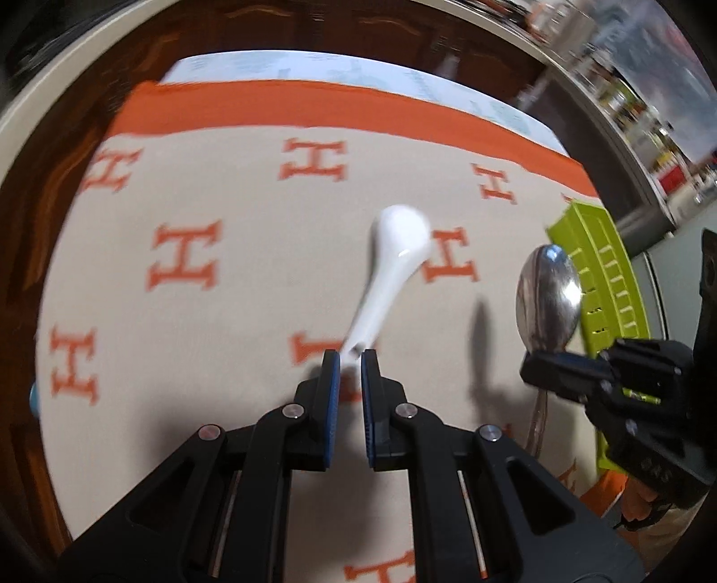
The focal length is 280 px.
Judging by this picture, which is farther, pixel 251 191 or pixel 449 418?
pixel 251 191

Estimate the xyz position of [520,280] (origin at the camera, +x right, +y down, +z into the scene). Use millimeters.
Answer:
(95, -1, 134)

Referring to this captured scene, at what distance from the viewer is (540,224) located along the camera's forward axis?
0.23 meters

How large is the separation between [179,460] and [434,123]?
0.32 metres

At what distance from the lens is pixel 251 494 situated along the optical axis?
0.04 m

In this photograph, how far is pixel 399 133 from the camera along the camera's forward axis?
0.23 metres

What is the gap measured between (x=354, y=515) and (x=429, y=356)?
4.20 inches

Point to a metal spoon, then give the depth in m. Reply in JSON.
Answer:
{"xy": [547, 301], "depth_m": 0.115}

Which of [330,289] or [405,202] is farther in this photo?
[405,202]

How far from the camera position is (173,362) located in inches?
4.81

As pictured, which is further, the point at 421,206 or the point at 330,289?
the point at 421,206

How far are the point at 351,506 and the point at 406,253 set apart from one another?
5.94 inches

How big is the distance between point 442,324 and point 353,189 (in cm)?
11.1

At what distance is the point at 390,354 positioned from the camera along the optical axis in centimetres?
15.2

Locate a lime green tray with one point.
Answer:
(601, 269)

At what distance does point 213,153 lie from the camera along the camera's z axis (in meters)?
0.17

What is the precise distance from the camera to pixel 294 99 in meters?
0.22

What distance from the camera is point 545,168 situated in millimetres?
291

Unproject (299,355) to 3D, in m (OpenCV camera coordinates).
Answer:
(-0.027, 0.039, 0.141)

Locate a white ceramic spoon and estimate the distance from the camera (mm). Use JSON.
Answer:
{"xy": [395, 251], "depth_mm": 159}
